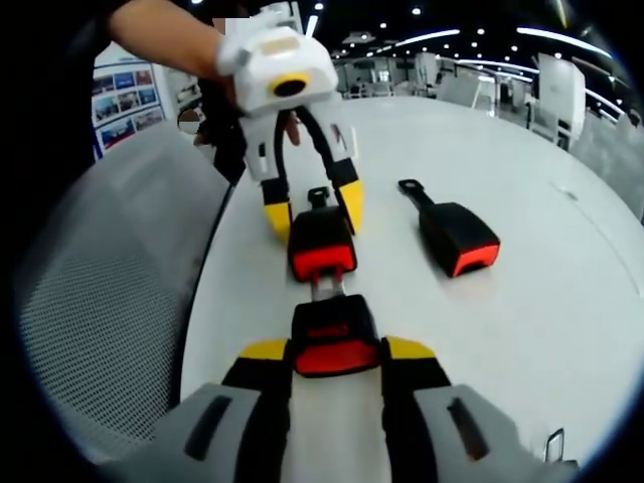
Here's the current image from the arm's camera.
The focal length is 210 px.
What is the direct line distance between the surface at <480, 139> and the surface at <374, 331>?
Answer: 56.6 cm
Depth reading at the surface at <445, 232>?
Answer: 14.5 cm
Depth estimate for the surface at <480, 139>, please.
Answer: 39.5 cm
Taking the surface at <374, 331> as the reference, how far behind it is the surface at <179, 321> in depth?
Answer: 5.5 cm
Pick the farther one: the surface at <208, 374> or the surface at <432, 205>.
Answer: The surface at <432, 205>
Could you work out the distance between the surface at <162, 224> and the surface at <208, 374>?
Answer: 18.0 cm
What is the depth value of the surface at <162, 224>?
Answer: 19.5 cm
